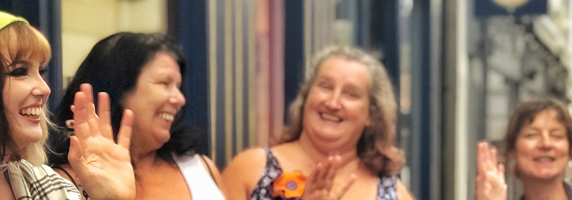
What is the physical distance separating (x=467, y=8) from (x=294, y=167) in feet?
25.6

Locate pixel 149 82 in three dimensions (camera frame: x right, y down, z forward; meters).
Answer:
(-0.41, -0.05, 2.86)

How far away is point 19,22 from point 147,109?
2.46ft

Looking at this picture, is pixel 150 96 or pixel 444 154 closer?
pixel 150 96

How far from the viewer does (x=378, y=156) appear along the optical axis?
147 inches

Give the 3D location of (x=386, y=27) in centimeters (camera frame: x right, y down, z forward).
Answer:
(86, -62, 842)

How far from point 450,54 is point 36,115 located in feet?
28.7

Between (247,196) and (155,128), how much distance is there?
68cm

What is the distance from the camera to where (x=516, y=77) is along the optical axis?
17.7 m

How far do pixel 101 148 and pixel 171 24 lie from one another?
258 cm

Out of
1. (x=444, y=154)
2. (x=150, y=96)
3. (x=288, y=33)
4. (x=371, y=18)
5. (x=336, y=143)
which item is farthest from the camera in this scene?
(x=444, y=154)

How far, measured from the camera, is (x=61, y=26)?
320 cm

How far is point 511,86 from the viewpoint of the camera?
59.0ft

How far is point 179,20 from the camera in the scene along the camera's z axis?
4.47 metres

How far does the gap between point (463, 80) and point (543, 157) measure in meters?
7.16

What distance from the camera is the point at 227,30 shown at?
16.0 feet

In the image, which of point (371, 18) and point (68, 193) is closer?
point (68, 193)

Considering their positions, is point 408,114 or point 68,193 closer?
point 68,193

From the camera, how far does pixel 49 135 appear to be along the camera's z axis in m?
2.78

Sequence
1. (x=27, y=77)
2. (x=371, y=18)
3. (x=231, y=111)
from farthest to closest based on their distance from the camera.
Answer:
(x=371, y=18), (x=231, y=111), (x=27, y=77)

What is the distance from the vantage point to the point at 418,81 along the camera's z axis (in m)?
9.79

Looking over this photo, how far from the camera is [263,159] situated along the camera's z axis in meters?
3.59

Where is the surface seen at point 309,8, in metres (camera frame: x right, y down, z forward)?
(0.15, -0.60, 6.37)
